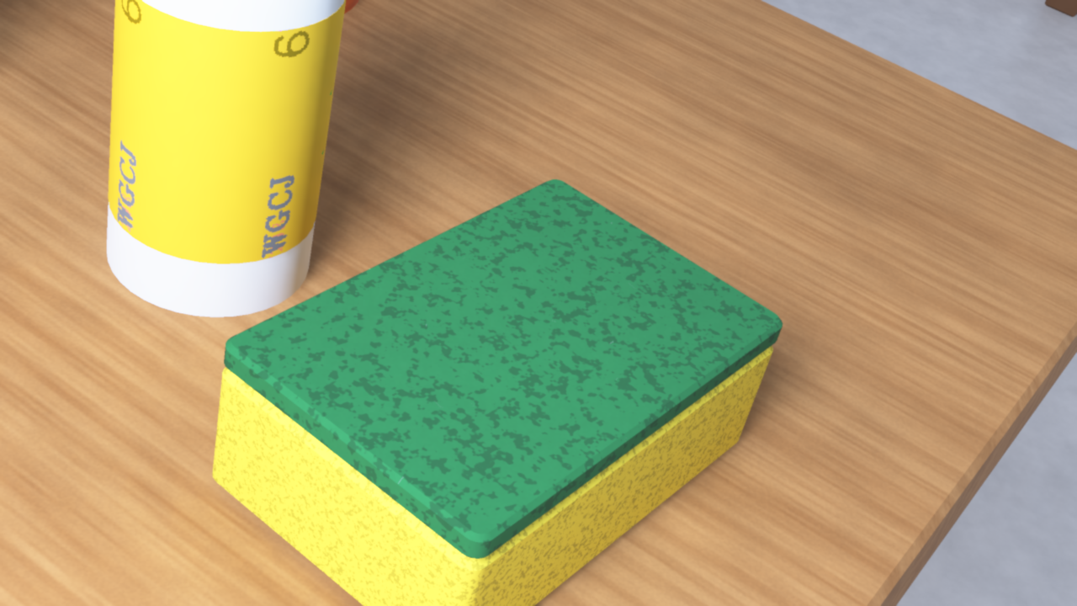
- Distance of the sponge at <489, 403> from the lens?
- Approx. 0.275 m.
- Calculate the distance from the spot at <997, 414> to the sponge at <489, 403>.
- Approx. 0.153 m.
- Is the spot at <997, 414> in excess of 0.7 m from the lens?
- No.
- From the camera's point of view, which is nearer: the spot at <450, 592> or the spot at <889, 556>?
- The spot at <450, 592>.
- So is the spot at <220, 377> further from the camera than 0.7 m, would you say?
- No.
- What distance is there between the spot at <524, 141> and the spot at <889, 556>?
- Approx. 0.166 m.
